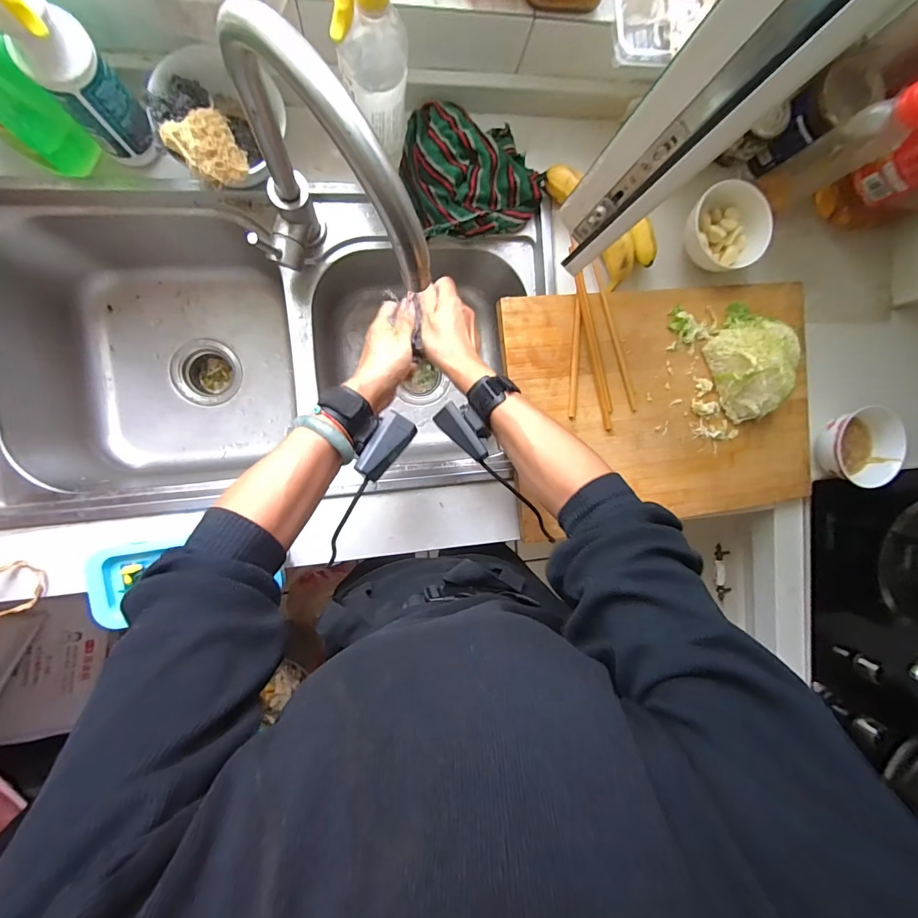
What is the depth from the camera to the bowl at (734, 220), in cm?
61.3
